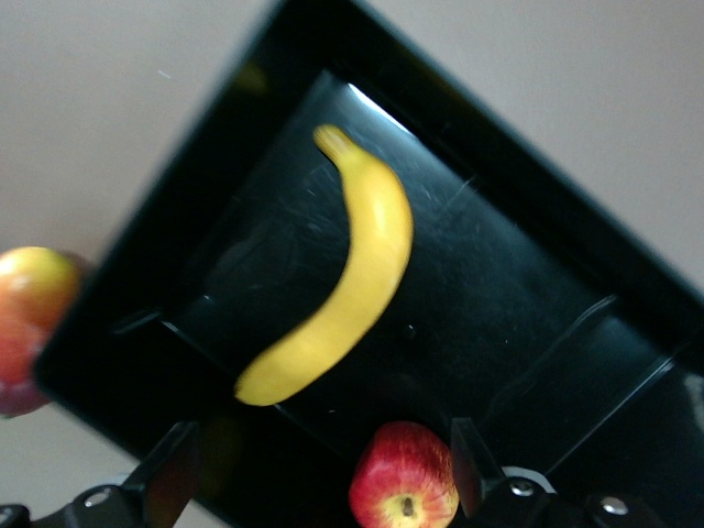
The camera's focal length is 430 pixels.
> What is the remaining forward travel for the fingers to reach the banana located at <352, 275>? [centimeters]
9.4 cm
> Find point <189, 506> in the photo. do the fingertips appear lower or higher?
Higher
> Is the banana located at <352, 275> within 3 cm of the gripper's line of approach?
No
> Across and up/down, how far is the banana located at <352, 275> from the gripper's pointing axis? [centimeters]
Right 0.8 cm, then up 5.0 cm
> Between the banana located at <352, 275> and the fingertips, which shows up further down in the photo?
The fingertips
